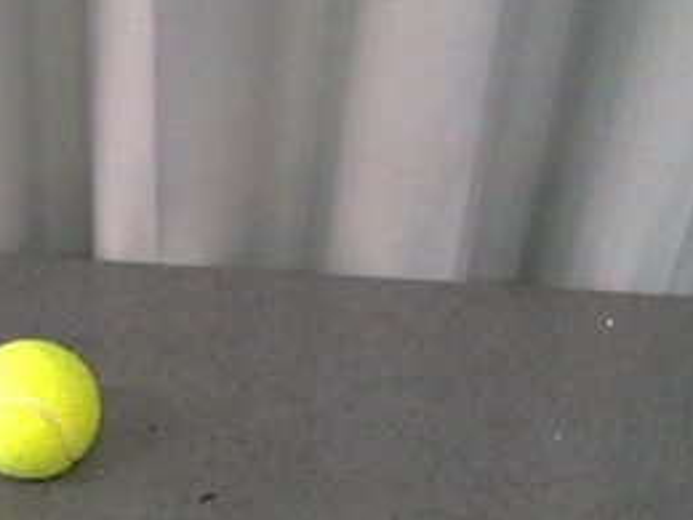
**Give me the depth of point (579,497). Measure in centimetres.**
Around 54.6 cm.

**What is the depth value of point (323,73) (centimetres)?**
Around 66.4 cm.

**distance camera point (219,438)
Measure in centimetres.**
Around 54.6 cm.

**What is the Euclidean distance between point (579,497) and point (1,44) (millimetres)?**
Around 416 mm.

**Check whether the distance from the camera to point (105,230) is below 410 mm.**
No.

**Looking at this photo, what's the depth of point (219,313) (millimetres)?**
Around 652 mm.

